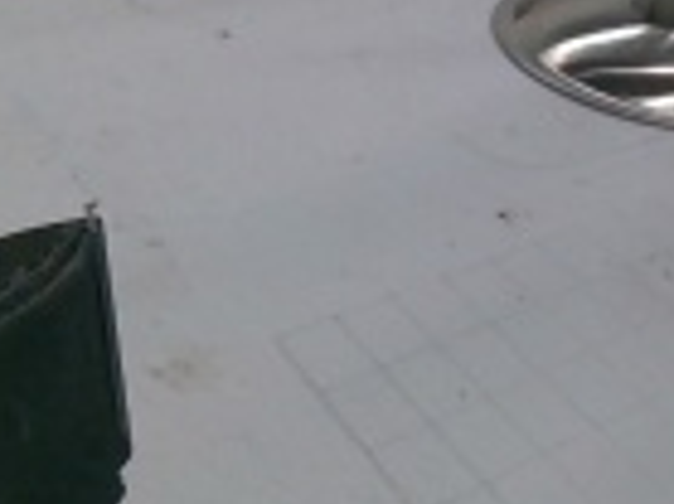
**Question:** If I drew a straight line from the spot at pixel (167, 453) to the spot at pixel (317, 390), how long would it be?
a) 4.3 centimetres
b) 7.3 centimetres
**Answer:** a)

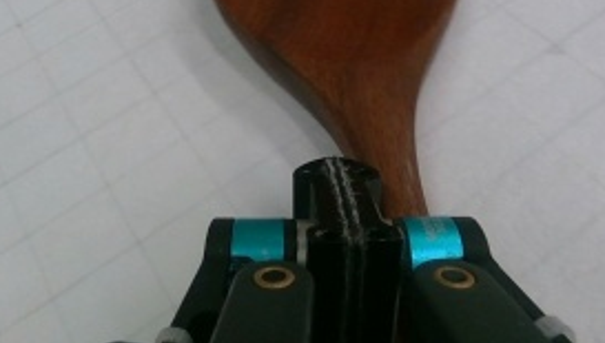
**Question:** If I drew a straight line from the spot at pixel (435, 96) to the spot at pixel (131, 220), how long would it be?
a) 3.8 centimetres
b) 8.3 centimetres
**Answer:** b)

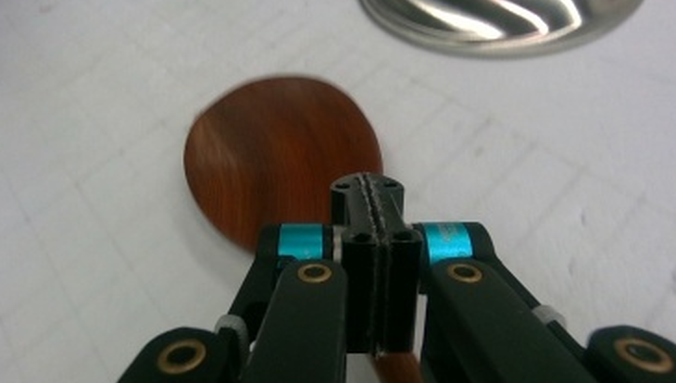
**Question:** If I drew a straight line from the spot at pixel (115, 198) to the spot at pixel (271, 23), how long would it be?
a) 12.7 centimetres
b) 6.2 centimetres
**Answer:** a)

